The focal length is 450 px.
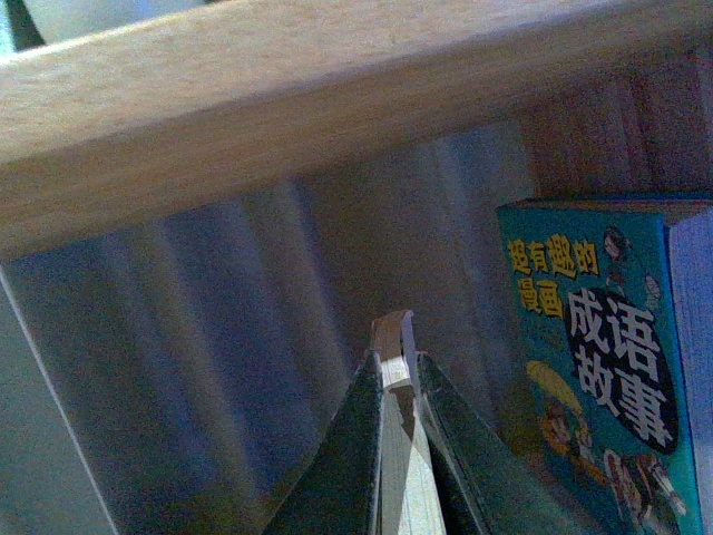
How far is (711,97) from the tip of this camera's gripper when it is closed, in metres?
0.22

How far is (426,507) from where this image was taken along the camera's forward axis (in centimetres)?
7.7

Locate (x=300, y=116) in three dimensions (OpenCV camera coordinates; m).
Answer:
(-0.013, -0.036, 0.102)

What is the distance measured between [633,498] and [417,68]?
0.32 m

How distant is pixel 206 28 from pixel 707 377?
0.865ft

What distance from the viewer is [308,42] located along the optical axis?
7.6 cm

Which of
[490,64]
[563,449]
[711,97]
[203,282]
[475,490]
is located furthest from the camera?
[203,282]

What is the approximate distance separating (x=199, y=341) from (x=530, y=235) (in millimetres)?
364

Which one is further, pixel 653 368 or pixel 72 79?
pixel 653 368

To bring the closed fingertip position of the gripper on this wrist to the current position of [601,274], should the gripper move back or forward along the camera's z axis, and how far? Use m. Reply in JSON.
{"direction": "forward", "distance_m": 0.153}

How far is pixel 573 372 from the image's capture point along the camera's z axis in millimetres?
319

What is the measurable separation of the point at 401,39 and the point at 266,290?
435 millimetres

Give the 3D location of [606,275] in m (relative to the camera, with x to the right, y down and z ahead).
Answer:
(0.142, 0.001, 0.250)

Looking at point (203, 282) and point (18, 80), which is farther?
point (203, 282)

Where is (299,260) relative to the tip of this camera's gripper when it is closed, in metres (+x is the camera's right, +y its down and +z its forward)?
(-0.071, -0.036, 0.391)

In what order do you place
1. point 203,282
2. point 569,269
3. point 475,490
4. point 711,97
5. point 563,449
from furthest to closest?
point 203,282
point 563,449
point 569,269
point 711,97
point 475,490

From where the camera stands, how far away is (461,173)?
1.578 feet

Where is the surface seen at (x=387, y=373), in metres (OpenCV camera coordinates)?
(0.006, 0.020, 0.089)

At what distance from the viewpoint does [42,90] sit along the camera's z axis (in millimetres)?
72

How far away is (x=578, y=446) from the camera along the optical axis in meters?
0.34

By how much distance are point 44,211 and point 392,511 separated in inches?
5.40

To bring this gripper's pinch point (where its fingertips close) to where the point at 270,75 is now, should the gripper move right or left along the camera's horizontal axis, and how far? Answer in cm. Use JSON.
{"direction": "left", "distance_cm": 2.4}

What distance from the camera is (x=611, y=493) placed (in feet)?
1.03

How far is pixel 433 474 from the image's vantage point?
0.07 meters

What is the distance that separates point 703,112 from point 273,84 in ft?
0.76

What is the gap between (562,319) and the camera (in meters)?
0.31

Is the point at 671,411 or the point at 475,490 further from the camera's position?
the point at 671,411
